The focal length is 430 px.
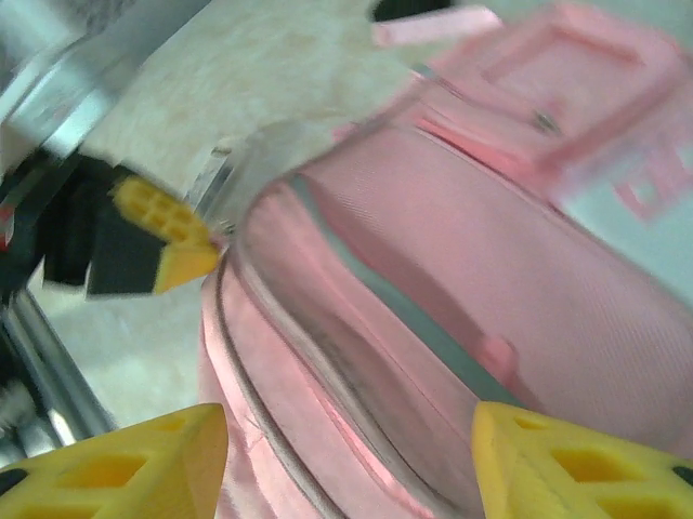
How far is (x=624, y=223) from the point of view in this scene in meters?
0.217

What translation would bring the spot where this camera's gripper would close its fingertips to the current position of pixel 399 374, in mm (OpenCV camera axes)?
(25, 19, 116)

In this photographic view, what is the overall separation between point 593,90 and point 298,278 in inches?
8.37

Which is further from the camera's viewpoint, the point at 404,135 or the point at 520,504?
the point at 404,135

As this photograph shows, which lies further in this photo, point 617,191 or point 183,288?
point 183,288

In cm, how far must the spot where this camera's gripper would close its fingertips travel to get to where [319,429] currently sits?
12.3

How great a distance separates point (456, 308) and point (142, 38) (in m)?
0.683

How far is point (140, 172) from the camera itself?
0.240m

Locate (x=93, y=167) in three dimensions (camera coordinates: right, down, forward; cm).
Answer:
(-13.1, -5.0, 21.9)

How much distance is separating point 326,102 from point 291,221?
26.0 cm

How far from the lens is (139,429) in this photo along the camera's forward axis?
0.253 feet

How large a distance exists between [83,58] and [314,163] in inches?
5.32

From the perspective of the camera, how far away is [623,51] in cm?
26.7

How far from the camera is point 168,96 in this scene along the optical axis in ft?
1.812

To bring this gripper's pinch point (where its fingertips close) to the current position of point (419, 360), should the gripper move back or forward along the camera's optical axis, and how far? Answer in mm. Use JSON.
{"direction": "forward", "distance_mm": 116}

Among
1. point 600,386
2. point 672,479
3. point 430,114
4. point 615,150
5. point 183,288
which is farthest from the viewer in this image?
point 183,288

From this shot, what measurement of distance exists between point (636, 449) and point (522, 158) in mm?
206

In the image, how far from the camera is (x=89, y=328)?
0.414 m

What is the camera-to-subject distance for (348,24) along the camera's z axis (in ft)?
1.694

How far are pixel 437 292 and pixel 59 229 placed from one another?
19.4 centimetres

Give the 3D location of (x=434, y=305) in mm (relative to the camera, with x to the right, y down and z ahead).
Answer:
(45, 21, 220)

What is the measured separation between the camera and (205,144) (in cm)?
49.0

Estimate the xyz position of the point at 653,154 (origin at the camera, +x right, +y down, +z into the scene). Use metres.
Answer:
(0.166, -0.060, 0.228)

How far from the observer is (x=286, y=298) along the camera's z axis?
235mm

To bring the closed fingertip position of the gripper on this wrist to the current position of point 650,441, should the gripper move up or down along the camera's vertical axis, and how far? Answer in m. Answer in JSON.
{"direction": "down", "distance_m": 0.042}

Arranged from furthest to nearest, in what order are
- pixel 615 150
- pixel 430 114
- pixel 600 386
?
pixel 430 114 > pixel 615 150 > pixel 600 386
